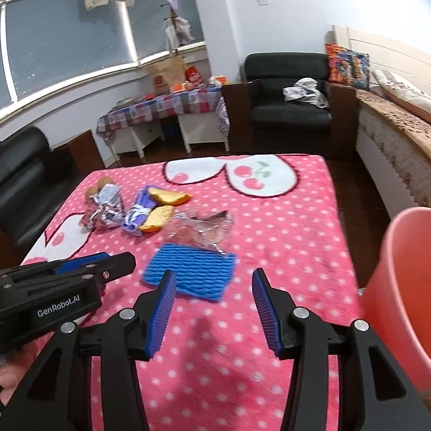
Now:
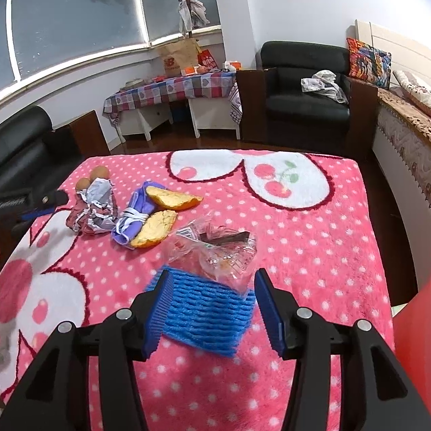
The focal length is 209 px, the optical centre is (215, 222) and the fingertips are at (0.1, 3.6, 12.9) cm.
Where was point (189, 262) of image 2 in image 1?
[184, 238]
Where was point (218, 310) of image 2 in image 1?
[206, 267]
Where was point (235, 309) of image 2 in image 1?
[220, 266]
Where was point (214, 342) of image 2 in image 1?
[204, 288]
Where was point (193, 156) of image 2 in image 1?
[185, 164]
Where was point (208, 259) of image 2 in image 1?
[198, 231]
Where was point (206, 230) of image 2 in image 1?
[196, 214]
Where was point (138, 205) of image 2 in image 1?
[143, 202]
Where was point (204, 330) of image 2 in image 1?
[196, 281]
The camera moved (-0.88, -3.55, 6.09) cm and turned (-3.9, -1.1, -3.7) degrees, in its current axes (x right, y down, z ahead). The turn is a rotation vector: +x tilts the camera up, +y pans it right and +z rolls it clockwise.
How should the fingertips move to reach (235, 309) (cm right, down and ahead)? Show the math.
Match in image 1: (220, 266)
Lens distortion: too large to triangulate
Depth ≈ 14.7 cm
Right of the camera ≈ 1.5 cm
Down from the camera ≈ 6.6 cm
Offset = (right, down, depth) - fingertips = (1.5, 6.6, 14.7) - (0.1, 3.6, 12.9) = (1.4, 3.0, 1.8) cm
Between the fingers? no
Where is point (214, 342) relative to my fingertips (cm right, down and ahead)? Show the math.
Match in image 1: (204, 288)
Lens distortion: too large to triangulate
Depth ≈ 13.0 cm
Right of the camera ≈ -0.1 cm
Down from the camera ≈ 8.5 cm
Offset = (right, down, depth) - fingertips = (-0.1, 8.5, 13.0) - (0.1, 3.6, 12.9) = (-0.2, 4.9, 0.1) cm
Between the fingers? no
